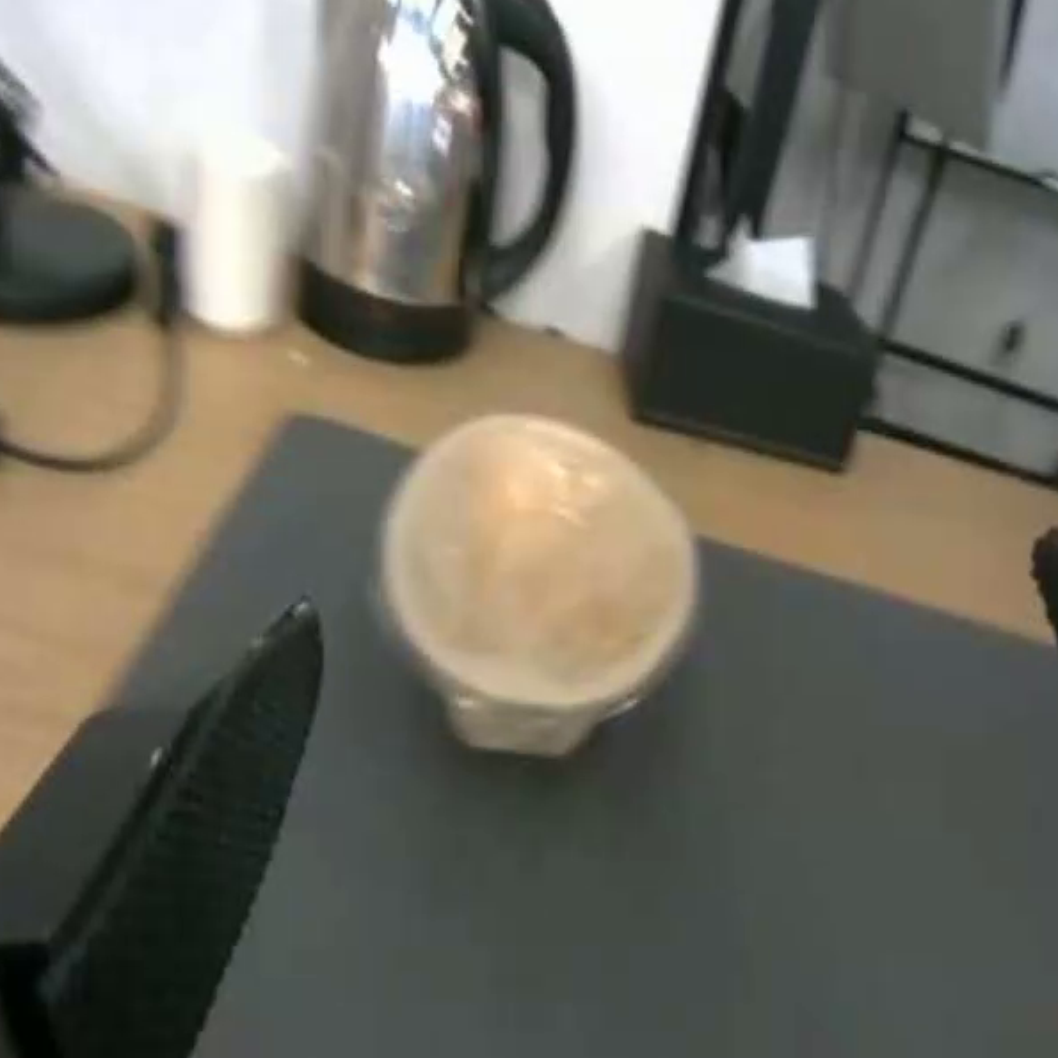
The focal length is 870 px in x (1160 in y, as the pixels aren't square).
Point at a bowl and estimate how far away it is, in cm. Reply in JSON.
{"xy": [537, 577], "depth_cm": 48.3}
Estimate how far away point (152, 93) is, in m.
0.754
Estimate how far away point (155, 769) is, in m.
0.085
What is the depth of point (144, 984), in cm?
7.8
